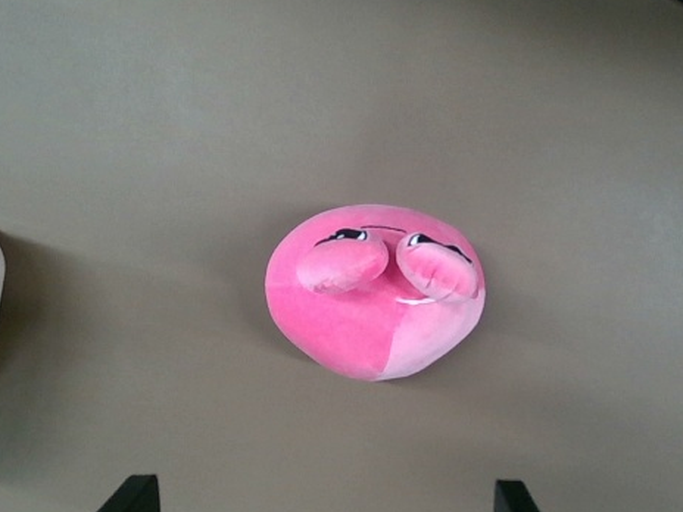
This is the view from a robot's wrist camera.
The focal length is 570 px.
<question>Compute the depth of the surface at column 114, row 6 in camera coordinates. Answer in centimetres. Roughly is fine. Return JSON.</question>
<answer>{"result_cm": 56}</answer>
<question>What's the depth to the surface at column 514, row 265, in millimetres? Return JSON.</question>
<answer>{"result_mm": 544}</answer>
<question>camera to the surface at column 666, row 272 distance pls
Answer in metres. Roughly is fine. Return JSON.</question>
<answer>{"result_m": 0.53}</answer>
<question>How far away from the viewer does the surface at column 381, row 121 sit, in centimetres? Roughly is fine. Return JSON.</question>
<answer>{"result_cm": 55}</answer>
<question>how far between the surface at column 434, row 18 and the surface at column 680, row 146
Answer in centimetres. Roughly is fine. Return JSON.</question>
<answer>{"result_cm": 26}</answer>
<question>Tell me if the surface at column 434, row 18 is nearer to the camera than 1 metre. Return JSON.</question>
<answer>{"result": true}</answer>
